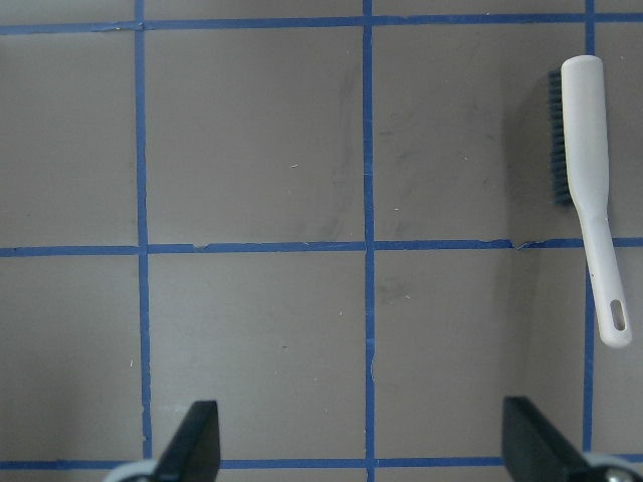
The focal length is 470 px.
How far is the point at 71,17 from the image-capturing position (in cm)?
49.0

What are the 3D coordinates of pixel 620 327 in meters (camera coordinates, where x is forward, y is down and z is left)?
(0.421, 0.077, -0.269)

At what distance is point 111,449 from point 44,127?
1.173ft

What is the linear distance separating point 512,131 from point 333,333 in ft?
0.946

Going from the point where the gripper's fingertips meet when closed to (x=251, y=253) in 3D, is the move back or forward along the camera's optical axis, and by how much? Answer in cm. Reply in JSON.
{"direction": "forward", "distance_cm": 34.0}

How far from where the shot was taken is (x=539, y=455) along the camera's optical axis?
0.121 meters

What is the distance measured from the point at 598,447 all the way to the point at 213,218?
48.7 centimetres

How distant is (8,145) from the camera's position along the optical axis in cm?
49.8

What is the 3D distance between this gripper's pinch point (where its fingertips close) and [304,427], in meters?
0.378

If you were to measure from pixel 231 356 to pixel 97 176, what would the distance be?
0.241 metres

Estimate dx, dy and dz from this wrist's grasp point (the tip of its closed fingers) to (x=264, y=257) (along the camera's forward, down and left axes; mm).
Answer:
(341, -42, 74)

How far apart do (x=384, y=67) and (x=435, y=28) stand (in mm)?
67

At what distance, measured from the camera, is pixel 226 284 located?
0.503 metres

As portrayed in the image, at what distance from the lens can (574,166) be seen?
44.6 cm

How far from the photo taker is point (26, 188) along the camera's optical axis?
19.67 inches

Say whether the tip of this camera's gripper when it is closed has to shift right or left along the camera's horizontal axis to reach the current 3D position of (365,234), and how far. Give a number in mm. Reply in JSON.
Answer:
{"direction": "right", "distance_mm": 33}

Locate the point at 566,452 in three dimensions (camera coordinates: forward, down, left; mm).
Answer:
(112, 51, -59)

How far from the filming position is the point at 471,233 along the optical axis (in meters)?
0.498

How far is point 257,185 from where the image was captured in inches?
19.59

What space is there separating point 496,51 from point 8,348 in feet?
2.016

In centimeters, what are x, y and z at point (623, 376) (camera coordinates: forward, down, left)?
(50.3, 14.5, -32.6)

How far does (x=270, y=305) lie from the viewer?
0.503 metres
